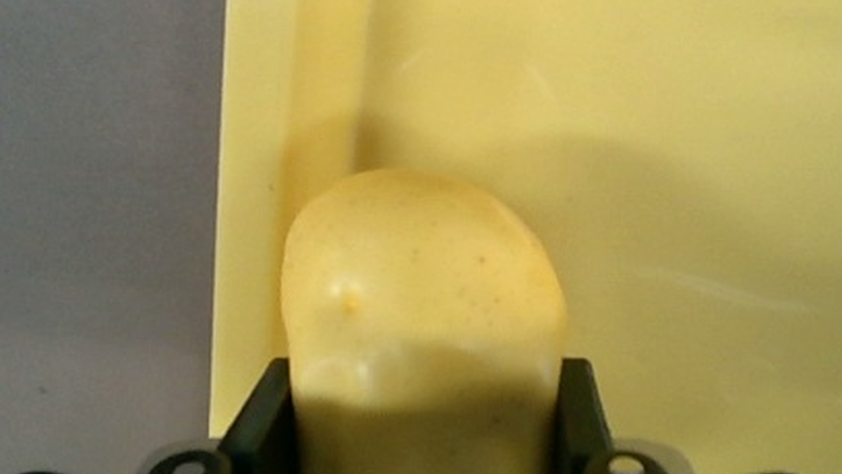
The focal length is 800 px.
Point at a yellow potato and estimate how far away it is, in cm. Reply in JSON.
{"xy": [425, 303], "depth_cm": 13.6}
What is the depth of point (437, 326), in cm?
13.5
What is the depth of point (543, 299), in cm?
14.6
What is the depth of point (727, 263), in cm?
20.3
